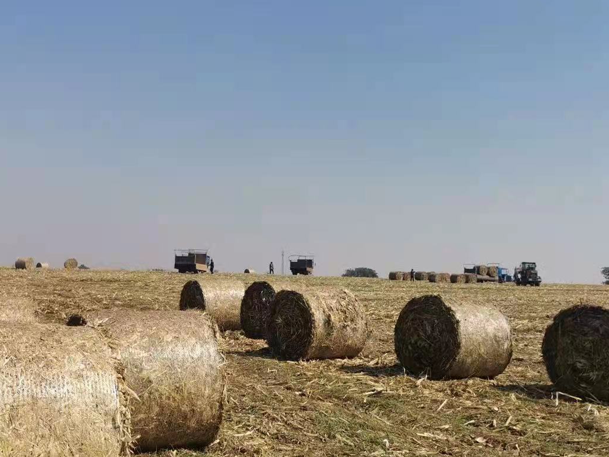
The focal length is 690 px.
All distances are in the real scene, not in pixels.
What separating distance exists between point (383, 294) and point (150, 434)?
80.8ft

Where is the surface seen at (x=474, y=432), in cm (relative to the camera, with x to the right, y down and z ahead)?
(199, 241, 838)

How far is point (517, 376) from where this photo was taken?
12.5 m

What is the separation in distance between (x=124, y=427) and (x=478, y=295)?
30199 mm

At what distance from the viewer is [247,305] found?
1627 cm

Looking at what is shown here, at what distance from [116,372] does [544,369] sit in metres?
10.2

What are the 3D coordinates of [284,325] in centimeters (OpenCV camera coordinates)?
(-40, 189, 1345)

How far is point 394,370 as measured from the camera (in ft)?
40.5

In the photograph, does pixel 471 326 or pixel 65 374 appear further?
pixel 471 326

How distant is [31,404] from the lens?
456 cm

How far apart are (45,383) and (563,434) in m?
6.43

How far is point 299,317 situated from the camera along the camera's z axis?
13228mm

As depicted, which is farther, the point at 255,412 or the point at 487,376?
the point at 487,376

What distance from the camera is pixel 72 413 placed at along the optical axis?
4650mm

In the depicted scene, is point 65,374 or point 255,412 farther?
point 255,412

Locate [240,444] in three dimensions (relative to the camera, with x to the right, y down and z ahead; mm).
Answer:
(-673, 2259, 7201)

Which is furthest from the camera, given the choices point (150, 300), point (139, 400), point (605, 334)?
point (150, 300)

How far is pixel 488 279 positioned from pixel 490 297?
38.9 meters

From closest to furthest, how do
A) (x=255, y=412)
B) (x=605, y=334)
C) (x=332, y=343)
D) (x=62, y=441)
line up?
(x=62, y=441), (x=255, y=412), (x=605, y=334), (x=332, y=343)

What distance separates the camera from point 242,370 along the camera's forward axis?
11.7 m

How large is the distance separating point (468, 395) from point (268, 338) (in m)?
4.75

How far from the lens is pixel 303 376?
37.0 ft

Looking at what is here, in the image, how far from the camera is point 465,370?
11639 mm
